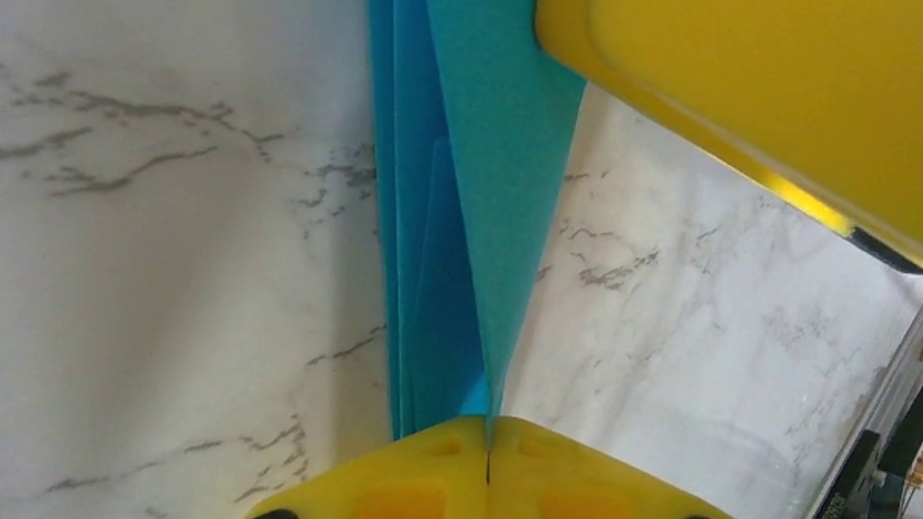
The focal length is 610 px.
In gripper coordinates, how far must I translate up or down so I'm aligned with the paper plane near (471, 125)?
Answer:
You'd move 50 millimeters up.
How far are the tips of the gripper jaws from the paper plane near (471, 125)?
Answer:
51 millimeters in a straight line.
